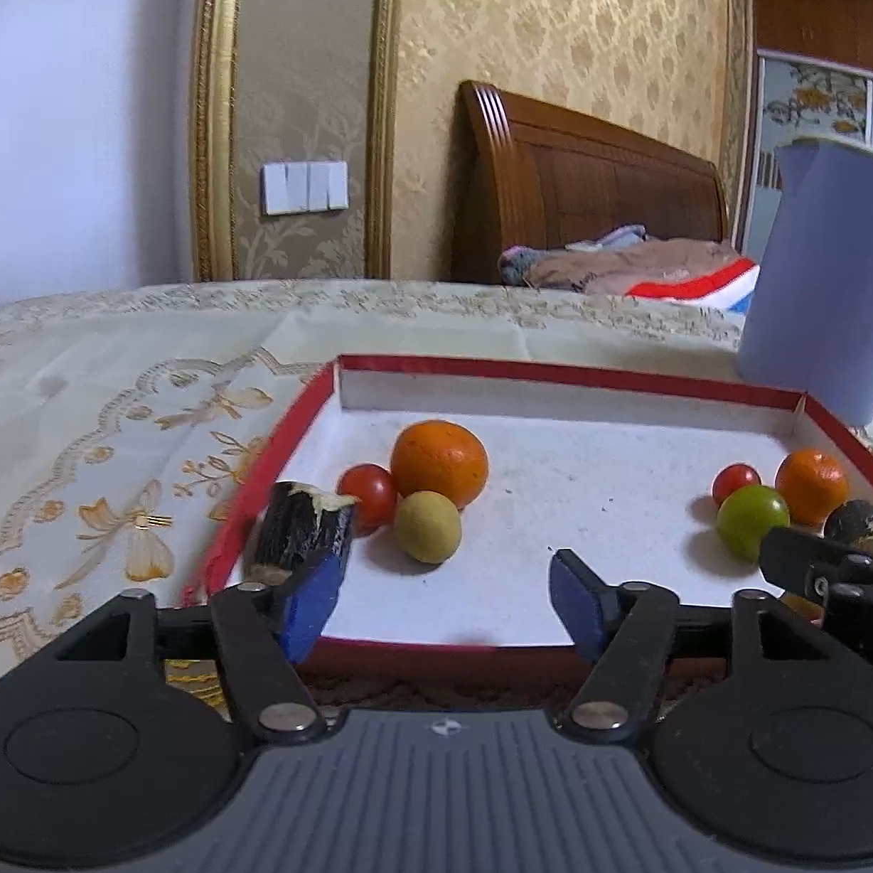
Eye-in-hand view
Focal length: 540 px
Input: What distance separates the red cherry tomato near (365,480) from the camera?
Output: 220 mm.
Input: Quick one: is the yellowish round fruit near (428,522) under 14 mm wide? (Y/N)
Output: N.
